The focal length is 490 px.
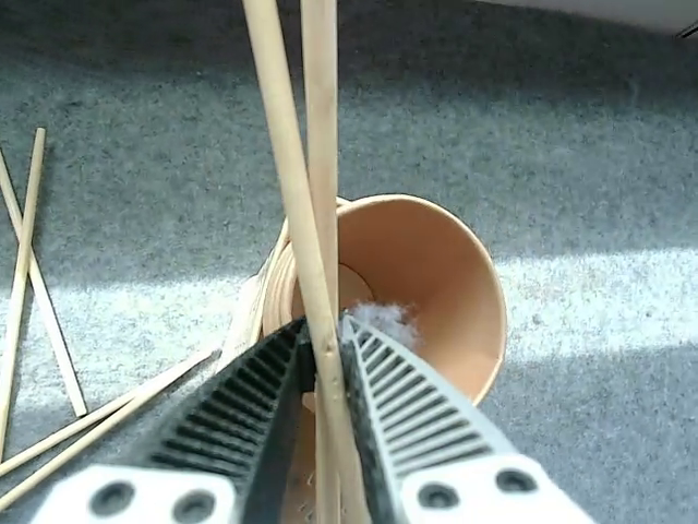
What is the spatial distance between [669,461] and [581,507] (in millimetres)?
66

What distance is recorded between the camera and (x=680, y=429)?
1.071ft

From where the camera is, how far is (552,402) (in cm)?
34.7

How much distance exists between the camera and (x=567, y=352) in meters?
0.366

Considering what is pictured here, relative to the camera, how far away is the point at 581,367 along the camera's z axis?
35.8 cm

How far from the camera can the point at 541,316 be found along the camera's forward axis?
0.386 m

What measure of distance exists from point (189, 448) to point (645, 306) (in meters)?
0.390

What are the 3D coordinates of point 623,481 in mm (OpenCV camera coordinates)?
(174, 142, 313)

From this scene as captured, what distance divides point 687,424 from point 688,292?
107mm

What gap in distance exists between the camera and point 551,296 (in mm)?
395

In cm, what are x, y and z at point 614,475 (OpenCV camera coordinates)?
(17.0, 13.9, 31.6)

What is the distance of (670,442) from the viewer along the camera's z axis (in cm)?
32.2

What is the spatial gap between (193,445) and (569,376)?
1.089 feet

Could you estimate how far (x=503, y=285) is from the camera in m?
0.407
